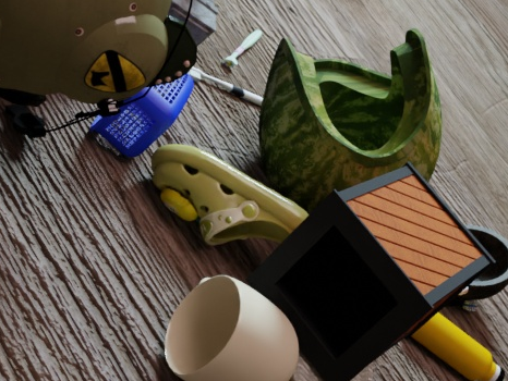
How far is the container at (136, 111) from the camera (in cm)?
107.9
